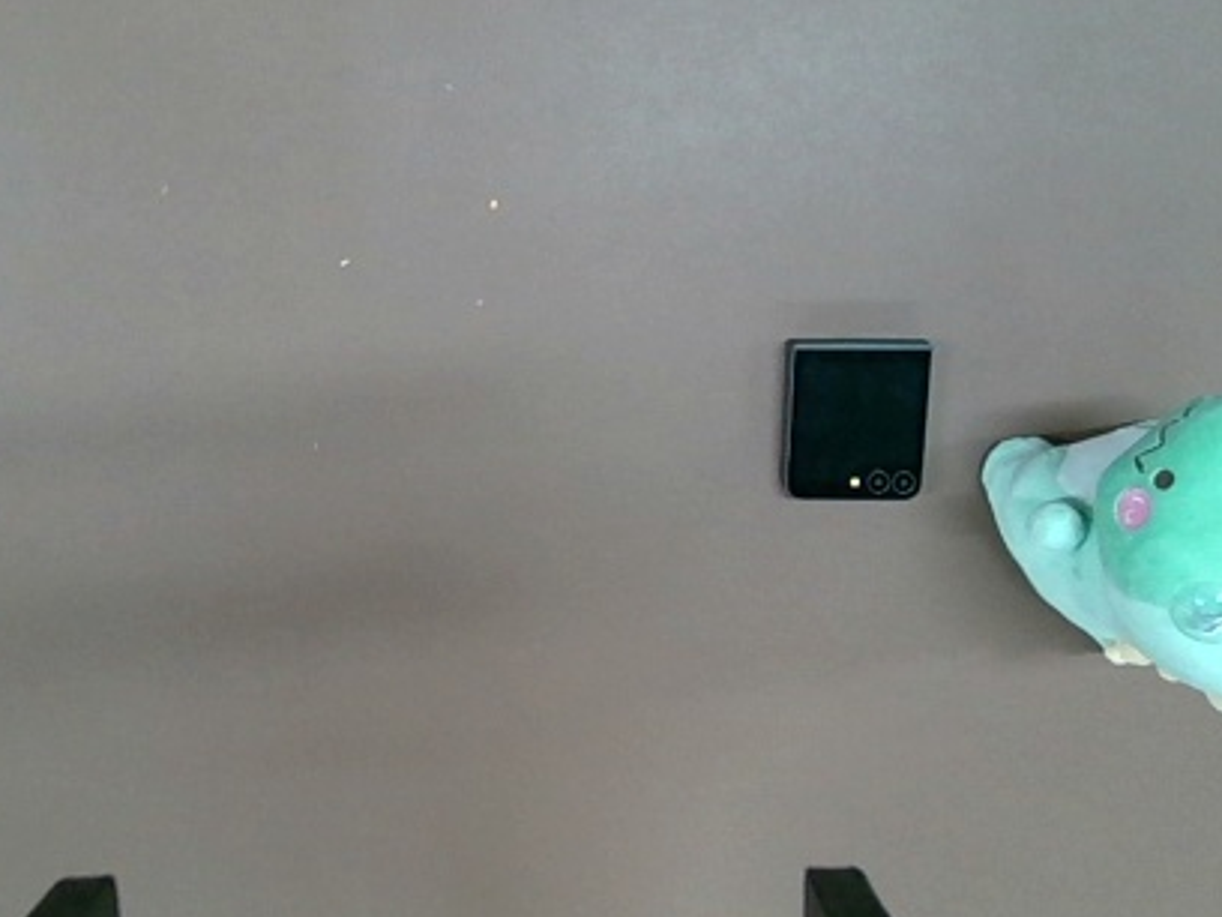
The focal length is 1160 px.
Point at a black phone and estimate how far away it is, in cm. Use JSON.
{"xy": [855, 391], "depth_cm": 59.6}
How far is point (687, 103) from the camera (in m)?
0.574
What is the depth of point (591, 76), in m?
0.573
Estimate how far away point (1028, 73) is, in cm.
56.5
